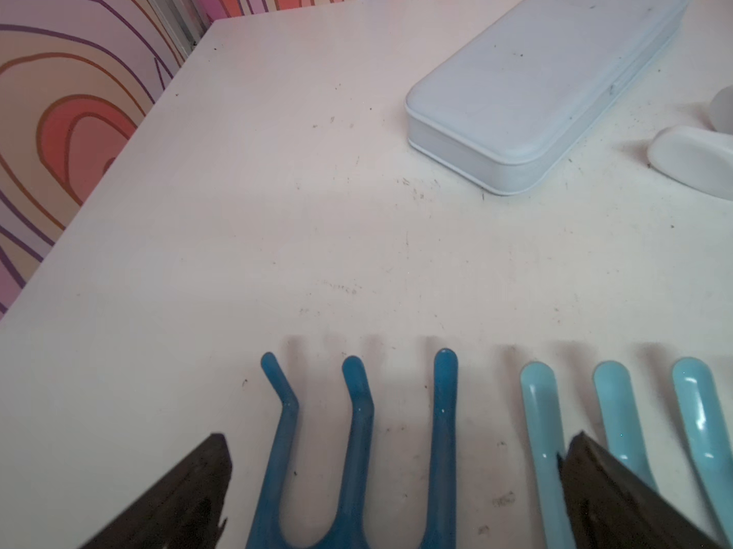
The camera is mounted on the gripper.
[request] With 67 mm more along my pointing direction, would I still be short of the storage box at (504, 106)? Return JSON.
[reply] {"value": true}
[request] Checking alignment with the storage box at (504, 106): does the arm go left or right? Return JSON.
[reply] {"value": "right"}
